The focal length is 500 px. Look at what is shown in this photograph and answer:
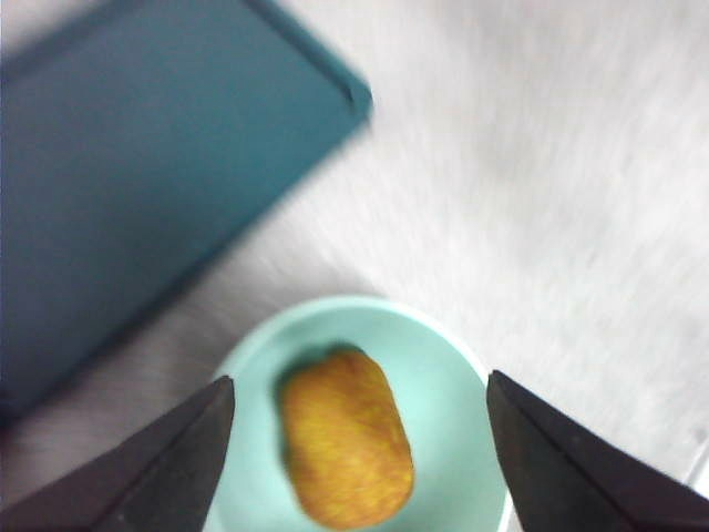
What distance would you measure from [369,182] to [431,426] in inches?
5.42

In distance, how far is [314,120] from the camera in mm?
294

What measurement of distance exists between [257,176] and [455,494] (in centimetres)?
18.6

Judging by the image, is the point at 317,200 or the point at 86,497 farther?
the point at 317,200

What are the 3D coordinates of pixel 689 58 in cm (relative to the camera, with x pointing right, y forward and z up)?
(23.5, 36.2, 15.0)

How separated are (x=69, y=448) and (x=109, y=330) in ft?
0.175

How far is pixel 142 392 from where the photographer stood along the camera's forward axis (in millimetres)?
236

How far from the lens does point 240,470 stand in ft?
0.763

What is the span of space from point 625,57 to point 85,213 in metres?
0.357

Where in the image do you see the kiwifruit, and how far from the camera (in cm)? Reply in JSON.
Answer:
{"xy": [346, 438], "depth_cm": 19.9}

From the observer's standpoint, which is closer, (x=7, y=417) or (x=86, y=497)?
(x=86, y=497)

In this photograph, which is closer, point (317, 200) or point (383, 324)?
point (383, 324)

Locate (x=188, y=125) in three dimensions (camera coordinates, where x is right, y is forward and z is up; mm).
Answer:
(-96, 280, 78)

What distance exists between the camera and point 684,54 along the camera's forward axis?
362 millimetres

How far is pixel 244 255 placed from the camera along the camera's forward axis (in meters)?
0.265

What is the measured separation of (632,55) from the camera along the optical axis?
0.354 metres

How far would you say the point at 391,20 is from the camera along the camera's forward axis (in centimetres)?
33.0

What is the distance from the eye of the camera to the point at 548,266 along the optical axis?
291 mm
